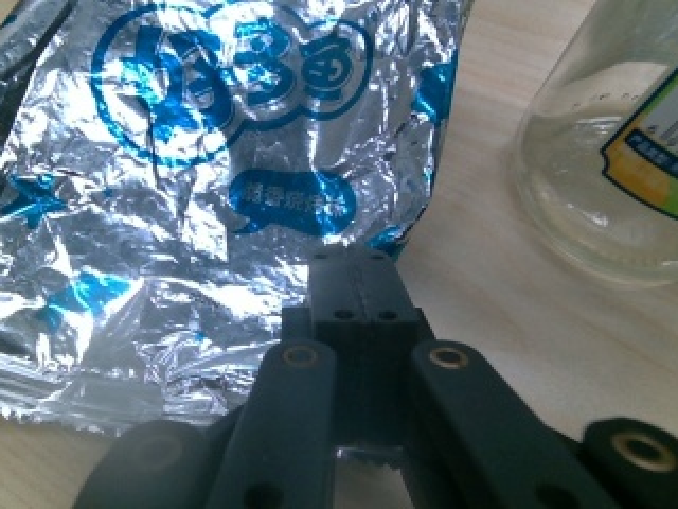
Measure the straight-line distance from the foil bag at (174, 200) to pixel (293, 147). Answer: 0.033 m
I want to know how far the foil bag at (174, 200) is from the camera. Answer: 0.089 m
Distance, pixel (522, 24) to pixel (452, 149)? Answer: 0.065 m
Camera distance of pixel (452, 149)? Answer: 0.140 m
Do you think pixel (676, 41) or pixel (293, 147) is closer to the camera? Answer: pixel (676, 41)
